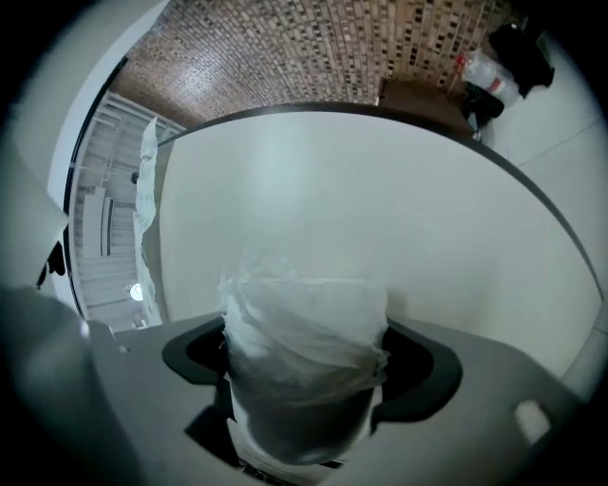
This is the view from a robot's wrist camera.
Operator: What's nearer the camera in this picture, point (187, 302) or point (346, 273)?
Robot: point (346, 273)
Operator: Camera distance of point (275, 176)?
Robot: 5.4 inches
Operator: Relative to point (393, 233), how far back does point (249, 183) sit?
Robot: 1.8 inches
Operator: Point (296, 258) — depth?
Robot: 5.4 inches
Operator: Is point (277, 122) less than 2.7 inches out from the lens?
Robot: no
